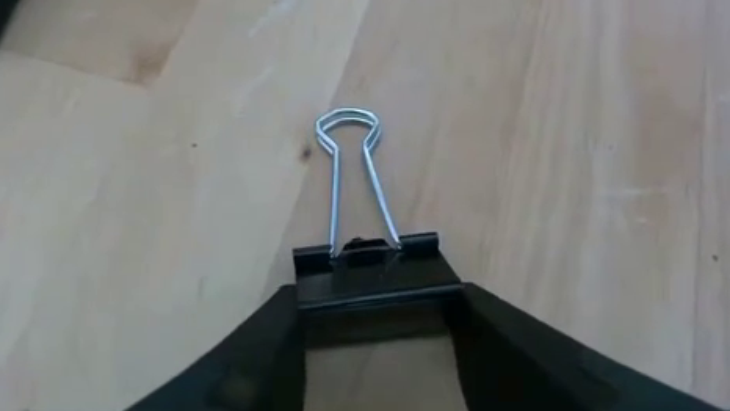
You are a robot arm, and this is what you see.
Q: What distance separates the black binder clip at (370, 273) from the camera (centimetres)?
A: 10.7 centimetres.
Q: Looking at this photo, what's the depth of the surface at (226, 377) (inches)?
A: 2.5 inches.
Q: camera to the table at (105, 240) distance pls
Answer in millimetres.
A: 110 millimetres.
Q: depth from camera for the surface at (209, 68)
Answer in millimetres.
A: 129 millimetres.
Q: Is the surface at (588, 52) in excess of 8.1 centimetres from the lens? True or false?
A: True.
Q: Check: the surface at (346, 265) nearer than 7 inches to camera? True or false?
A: True.
